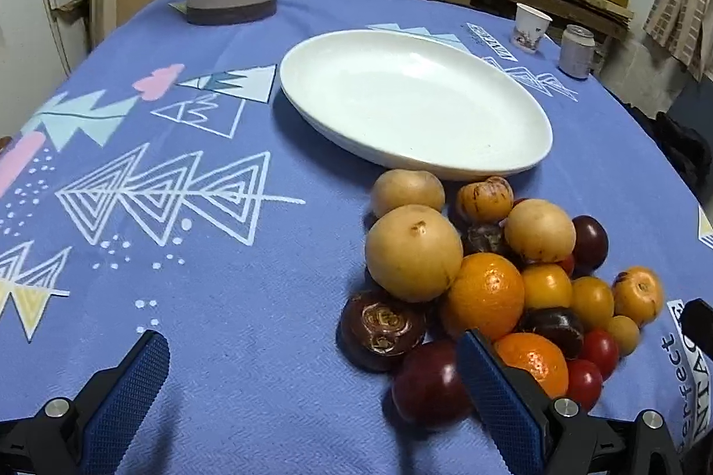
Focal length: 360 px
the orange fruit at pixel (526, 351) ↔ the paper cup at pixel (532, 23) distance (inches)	24.8
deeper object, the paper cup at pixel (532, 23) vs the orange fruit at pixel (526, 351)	paper cup
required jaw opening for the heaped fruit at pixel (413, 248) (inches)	1.7
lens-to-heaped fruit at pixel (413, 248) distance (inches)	5.9
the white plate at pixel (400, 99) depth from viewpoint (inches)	12.8
